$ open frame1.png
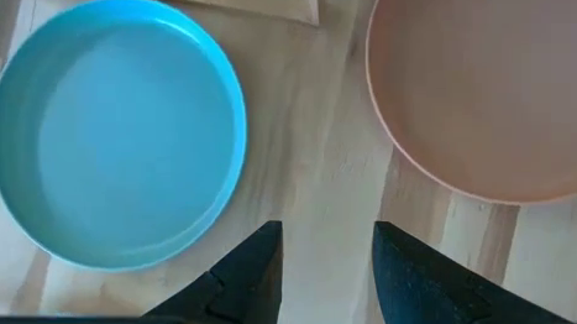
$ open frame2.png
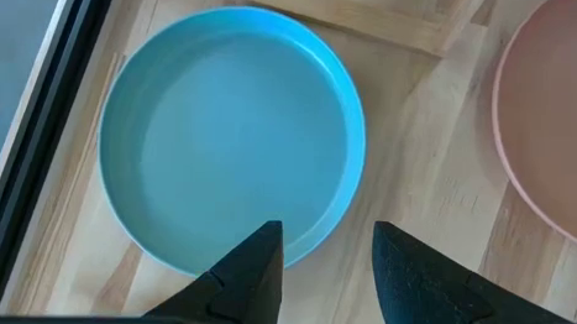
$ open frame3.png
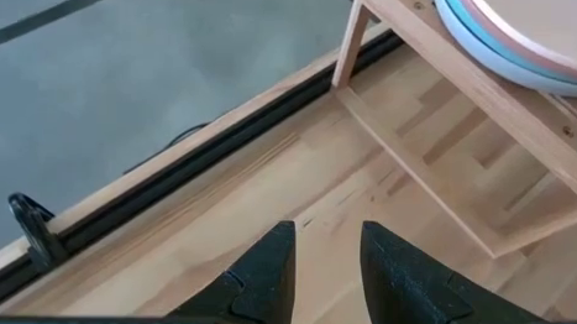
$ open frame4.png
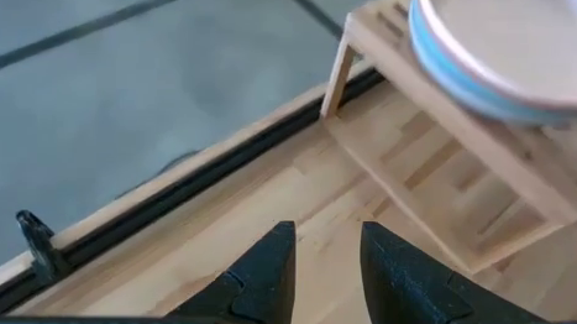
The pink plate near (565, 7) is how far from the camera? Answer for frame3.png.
28.5 centimetres
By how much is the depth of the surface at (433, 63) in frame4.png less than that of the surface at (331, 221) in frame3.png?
8.7 centimetres
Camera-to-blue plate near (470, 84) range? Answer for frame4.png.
30.1 centimetres
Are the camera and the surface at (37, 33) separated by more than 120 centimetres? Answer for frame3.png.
yes
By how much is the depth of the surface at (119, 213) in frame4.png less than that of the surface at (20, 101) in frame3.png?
102.3 centimetres
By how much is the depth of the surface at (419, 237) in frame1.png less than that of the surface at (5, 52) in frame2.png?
107.3 centimetres
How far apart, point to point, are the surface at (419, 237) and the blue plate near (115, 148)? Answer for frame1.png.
22.2 centimetres
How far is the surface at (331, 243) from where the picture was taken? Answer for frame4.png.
43.2 centimetres
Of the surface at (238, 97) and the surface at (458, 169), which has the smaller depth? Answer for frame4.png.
the surface at (458, 169)
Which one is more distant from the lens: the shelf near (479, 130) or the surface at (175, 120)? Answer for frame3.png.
the surface at (175, 120)
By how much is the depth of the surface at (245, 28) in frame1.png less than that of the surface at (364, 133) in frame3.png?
17.0 centimetres
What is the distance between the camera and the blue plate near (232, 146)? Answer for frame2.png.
29.0 centimetres
